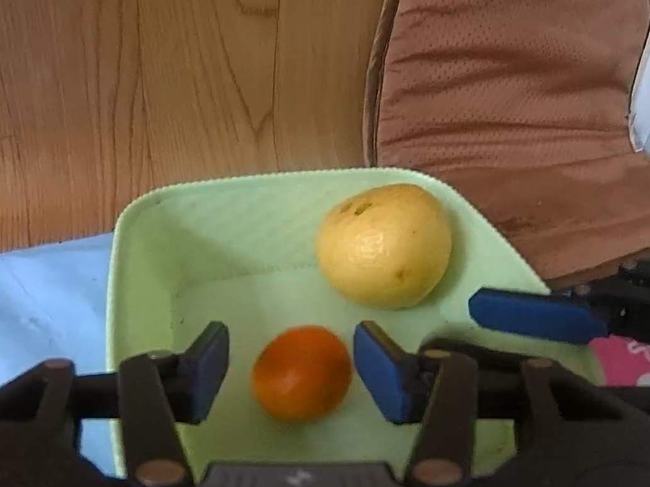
Q1. Estimate the width of the yellow fruit located at 382,246: is it above 0.09 m? Return a boolean.
A1. False

Q2. Does the brown cushion located at 508,44 lie farther from the camera than the yellow fruit located at 382,246, or closer to it?
A2. Farther

Q3. right or left: where does the brown cushion located at 508,44 have to go to get to the green tray located at 215,249?
A3. Left

Q4. To reach the brown cushion located at 508,44, does the yellow fruit located at 382,246 need to go left or right, judging by the image?
A4. Right

Q5. in the photo, does the green tray located at 215,249 have to go down or up to get to the brown cushion located at 508,44?
A5. Up

Q6. In the wrist camera image, which vertical direction is the brown cushion located at 508,44 from the yellow fruit located at 382,246? Reply with down or up.
A6. Up

